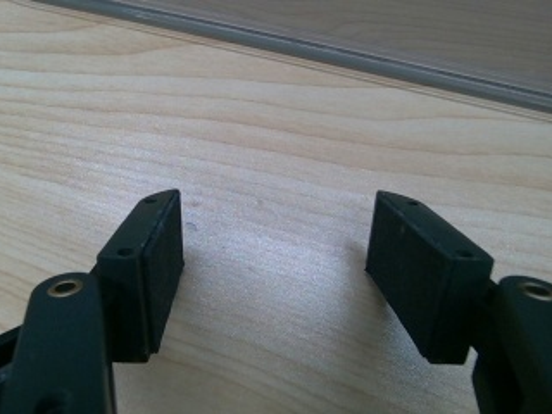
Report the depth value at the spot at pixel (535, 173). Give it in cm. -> Approximately 13.6 cm
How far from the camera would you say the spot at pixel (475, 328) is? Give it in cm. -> Approximately 7.2 cm
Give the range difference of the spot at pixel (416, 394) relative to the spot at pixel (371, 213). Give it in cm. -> Approximately -2.4 cm
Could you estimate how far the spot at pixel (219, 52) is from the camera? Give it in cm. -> Approximately 15.3 cm
